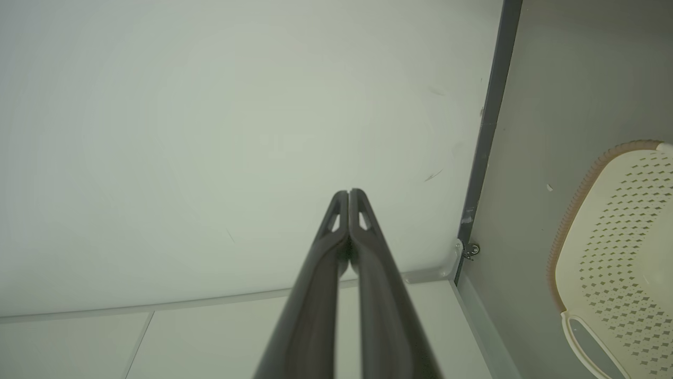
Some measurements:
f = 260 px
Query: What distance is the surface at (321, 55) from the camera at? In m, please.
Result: 0.56 meters.
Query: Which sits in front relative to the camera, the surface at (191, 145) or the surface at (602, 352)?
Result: The surface at (602, 352).
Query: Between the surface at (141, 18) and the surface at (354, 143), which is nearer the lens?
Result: The surface at (141, 18).
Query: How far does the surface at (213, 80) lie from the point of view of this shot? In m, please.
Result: 0.57 meters.
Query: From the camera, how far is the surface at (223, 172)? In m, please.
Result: 0.70 meters.
